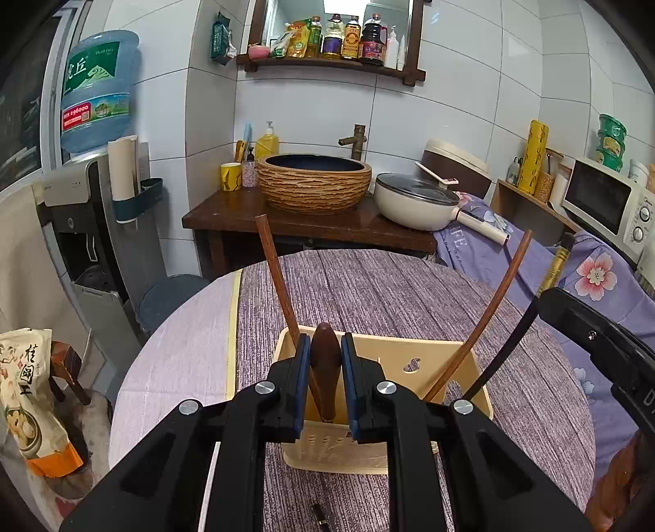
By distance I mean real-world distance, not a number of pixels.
How far would I have to move to get from the point at <186, 204> to the point at <322, 179> in a straight line?
Answer:
about 46.4cm
Give the depth of the point at <130, 271> relative to the camera.
Answer:
about 63.7cm
Measure the straight-line distance from the point at <120, 304> to the point at <211, 310>.
Answer:
about 52.7cm
Who is nearer to the camera, the point at <211, 310> or the point at <482, 244>?
Answer:
the point at <211, 310>
Need to know if the point at <120, 304> is further from the camera than the point at <260, 278>.
Answer:
yes
What distance is there between the point at <482, 244> and the point at <130, 271>?
Answer:
about 112.0cm
Depth reading at the point at <322, 179>?
Answer:
about 64.6cm
From where this photo was taken, how far away is the point at <186, 204>?
Answer:
about 72.1cm
